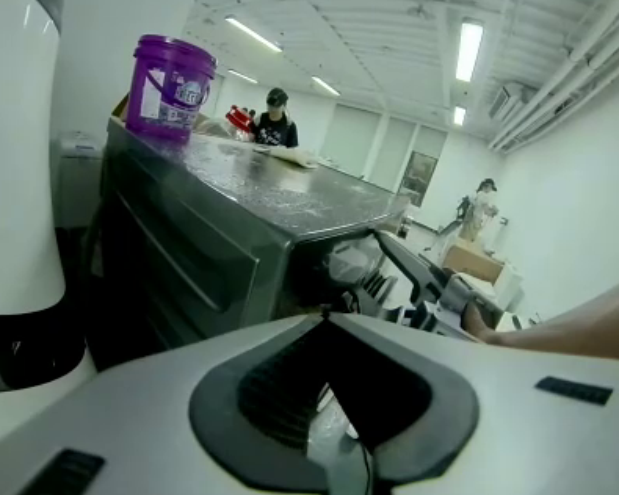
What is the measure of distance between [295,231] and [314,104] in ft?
16.314

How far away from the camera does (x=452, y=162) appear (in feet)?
13.350

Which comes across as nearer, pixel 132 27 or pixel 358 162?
pixel 132 27

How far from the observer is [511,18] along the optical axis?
1018 mm

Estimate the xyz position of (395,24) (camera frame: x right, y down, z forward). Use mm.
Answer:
(988, -2532, 1870)

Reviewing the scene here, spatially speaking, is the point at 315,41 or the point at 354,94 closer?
the point at 315,41

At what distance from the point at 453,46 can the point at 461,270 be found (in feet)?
8.289

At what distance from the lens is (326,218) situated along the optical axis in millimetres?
229

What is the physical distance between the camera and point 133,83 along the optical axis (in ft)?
1.002

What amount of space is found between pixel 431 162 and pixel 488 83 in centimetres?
190.8

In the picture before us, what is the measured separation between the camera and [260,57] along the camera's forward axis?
365.1 cm

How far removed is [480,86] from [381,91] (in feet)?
6.420

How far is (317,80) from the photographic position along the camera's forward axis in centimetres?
383.3

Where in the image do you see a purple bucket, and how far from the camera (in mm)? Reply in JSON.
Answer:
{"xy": [171, 86], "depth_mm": 318}

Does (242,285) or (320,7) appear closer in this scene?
(242,285)

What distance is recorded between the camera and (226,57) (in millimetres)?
3616

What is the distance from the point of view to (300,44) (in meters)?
3.163

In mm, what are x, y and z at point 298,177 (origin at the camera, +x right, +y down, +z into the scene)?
(-20, -119, 392)
